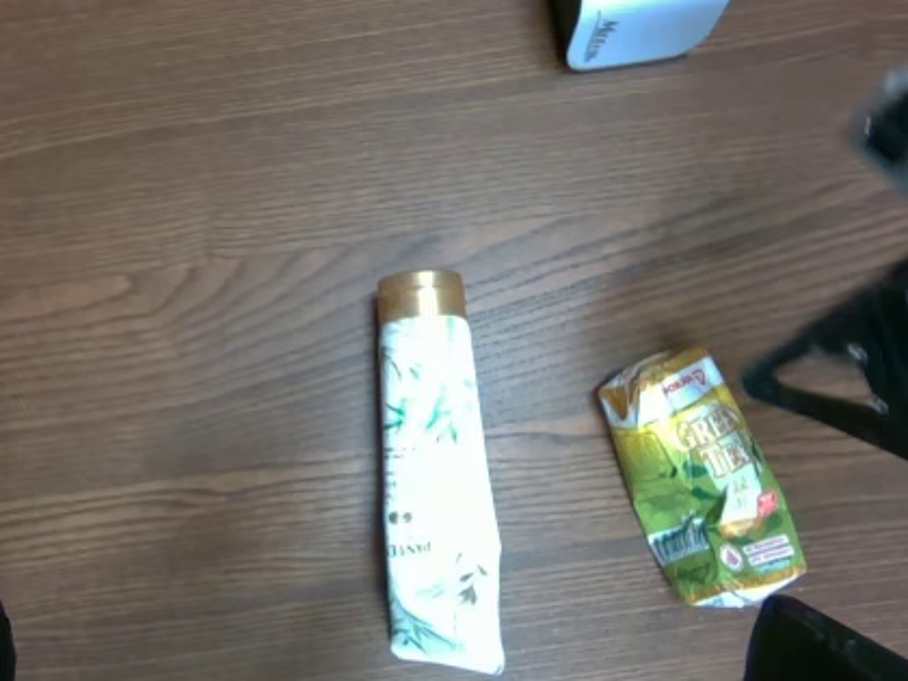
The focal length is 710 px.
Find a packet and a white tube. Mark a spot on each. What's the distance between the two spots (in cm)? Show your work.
Packet: pixel (712, 506), depth ≈ 35.2 cm
White tube: pixel (437, 491), depth ≈ 35.6 cm
Offset in the image plane ≈ 13.9 cm
Depth offset = 35.6 − 35.2 = 0.4 cm
Straight-line distance = √(offset in the image plane² + depth offset²) = √(13.9² + 0.4²) = 13.9 cm
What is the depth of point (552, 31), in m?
0.437
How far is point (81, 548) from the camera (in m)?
0.391
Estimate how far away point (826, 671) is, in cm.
7.4
